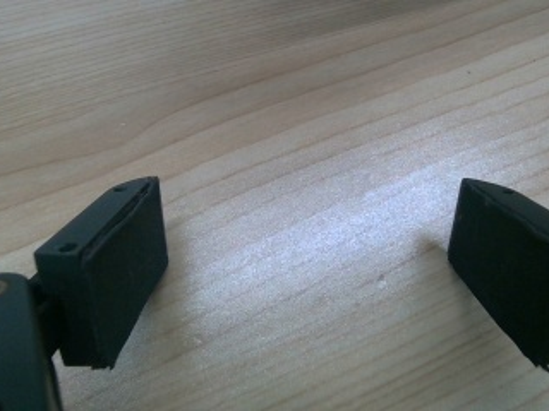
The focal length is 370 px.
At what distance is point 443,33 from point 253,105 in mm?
79

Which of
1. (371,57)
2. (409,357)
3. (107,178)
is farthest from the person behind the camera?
(371,57)

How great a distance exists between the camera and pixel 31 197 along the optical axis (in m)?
0.107

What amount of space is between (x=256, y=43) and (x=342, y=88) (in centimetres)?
3.6

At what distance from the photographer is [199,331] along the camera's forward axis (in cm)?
9.2

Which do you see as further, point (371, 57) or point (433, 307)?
point (371, 57)

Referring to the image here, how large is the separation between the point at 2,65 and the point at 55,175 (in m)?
0.052

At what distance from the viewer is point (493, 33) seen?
0.451ft

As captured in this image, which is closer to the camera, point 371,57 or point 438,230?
point 438,230

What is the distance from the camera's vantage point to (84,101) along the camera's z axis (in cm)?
12.2

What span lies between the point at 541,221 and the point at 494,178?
0.158 ft

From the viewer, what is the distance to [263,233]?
0.337ft

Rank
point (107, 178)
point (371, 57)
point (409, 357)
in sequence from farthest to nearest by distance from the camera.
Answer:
point (371, 57)
point (107, 178)
point (409, 357)

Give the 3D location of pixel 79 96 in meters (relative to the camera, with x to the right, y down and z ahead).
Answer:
(-0.064, -0.036, 0.123)

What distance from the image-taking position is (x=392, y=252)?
0.330ft

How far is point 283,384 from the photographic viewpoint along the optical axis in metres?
0.087

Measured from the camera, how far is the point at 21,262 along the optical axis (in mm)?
99

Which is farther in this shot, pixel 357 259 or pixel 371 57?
pixel 371 57

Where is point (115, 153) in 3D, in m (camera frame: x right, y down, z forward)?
(-0.048, -0.016, 0.114)

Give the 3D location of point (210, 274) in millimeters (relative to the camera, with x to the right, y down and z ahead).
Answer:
(-17, 18, 98)

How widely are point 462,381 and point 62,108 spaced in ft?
0.457

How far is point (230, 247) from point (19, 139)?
0.249ft

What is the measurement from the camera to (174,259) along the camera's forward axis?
0.327 feet
